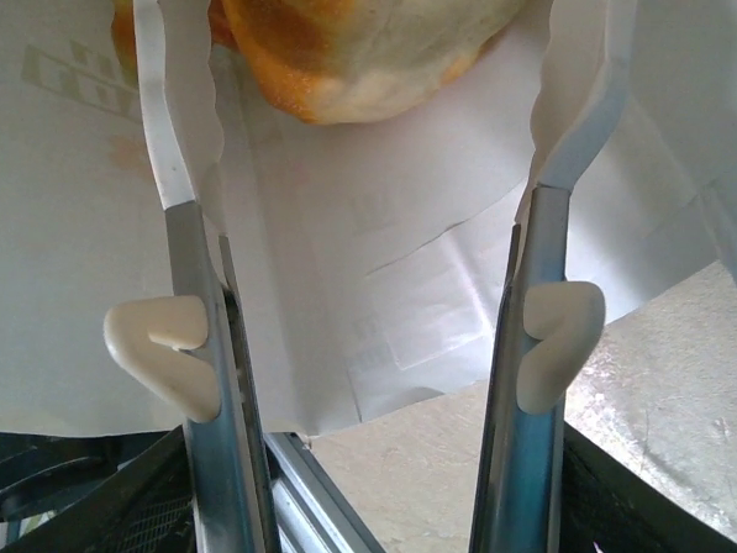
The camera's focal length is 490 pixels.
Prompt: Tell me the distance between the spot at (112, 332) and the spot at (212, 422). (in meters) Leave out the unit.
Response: 0.021

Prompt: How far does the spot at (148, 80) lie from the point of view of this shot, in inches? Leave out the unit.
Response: 3.8

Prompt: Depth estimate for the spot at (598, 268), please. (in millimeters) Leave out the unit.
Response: 174

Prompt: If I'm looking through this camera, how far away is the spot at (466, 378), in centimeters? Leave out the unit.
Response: 20.8

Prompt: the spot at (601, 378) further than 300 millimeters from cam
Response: No

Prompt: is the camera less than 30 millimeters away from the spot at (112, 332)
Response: No

